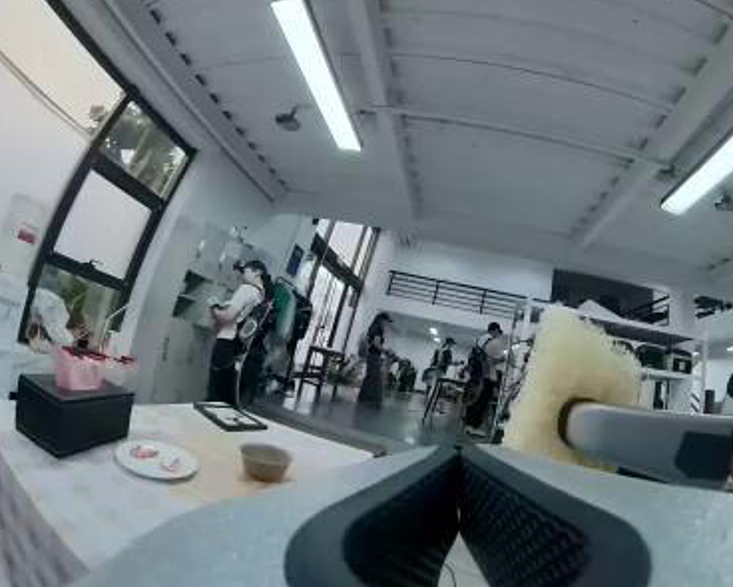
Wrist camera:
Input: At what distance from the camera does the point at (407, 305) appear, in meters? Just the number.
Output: 4.37
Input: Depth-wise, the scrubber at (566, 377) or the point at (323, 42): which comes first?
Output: scrubber at (566, 377)
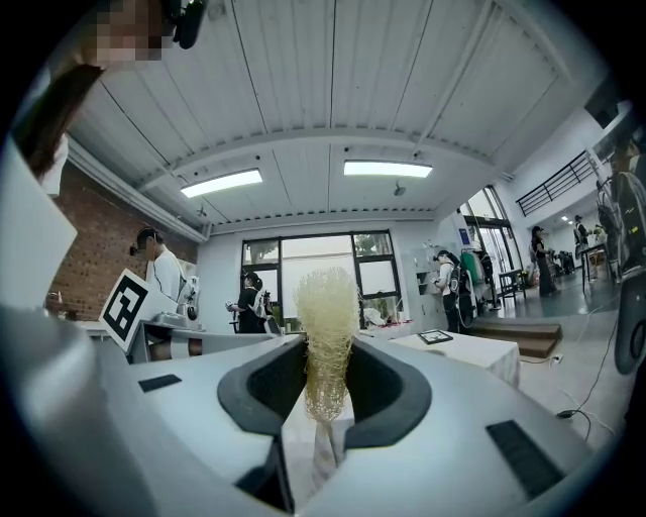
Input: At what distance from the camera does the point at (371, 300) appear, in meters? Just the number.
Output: 3.10
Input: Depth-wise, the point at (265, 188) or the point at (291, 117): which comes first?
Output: point at (291, 117)
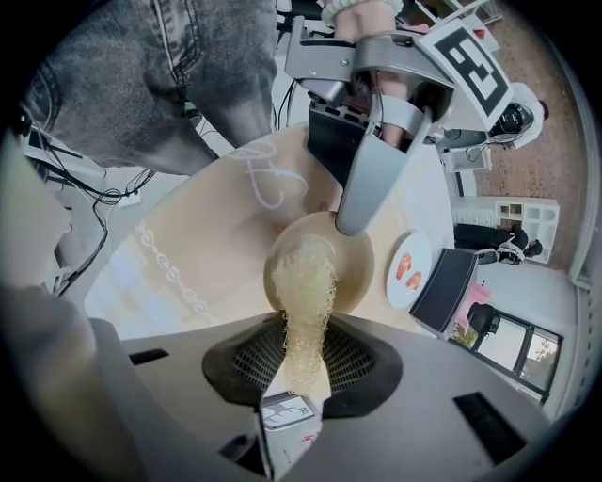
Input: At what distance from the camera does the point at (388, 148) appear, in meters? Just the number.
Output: 0.07
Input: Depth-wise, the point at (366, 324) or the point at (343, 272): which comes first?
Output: point at (366, 324)
